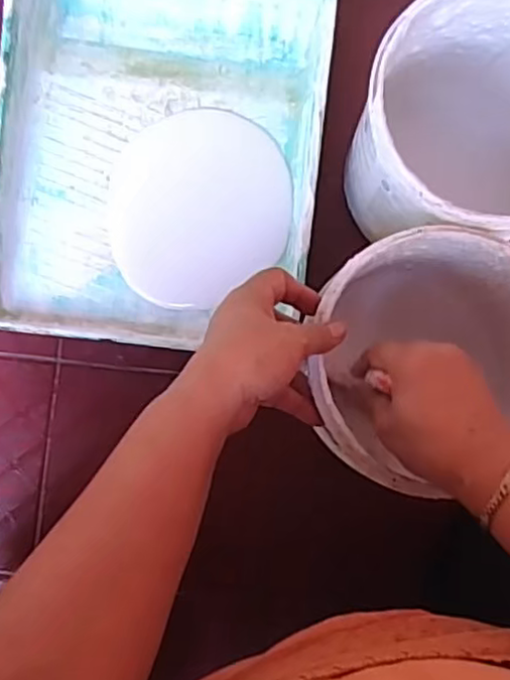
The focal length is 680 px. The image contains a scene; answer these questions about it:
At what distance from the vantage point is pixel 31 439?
64.5 centimetres

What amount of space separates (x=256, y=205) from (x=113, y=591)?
1.312ft

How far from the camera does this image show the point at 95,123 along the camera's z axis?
2.081 ft

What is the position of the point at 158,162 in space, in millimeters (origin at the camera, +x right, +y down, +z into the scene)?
(-88, -162, 632)

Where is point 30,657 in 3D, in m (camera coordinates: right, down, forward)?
(-0.096, 0.137, 0.293)

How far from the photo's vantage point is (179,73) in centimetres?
64.6

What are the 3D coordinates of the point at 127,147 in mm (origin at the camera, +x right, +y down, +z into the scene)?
(-117, -177, 635)

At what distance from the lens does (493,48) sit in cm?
55.8

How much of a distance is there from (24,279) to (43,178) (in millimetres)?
94

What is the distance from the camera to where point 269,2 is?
65.8 cm

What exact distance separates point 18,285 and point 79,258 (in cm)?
6.0

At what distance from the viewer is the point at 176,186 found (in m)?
0.631

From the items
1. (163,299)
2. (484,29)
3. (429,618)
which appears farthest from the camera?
(163,299)

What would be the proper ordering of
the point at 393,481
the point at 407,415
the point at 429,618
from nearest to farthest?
the point at 429,618 → the point at 407,415 → the point at 393,481

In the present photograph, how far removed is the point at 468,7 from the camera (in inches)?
20.45

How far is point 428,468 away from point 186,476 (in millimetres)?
146

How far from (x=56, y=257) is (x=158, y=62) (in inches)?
8.16

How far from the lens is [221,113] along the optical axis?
63.4 cm

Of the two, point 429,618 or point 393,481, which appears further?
point 393,481

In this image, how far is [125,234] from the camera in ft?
2.073

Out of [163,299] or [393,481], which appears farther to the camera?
[163,299]

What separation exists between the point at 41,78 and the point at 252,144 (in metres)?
0.199

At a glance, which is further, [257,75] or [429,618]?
[257,75]
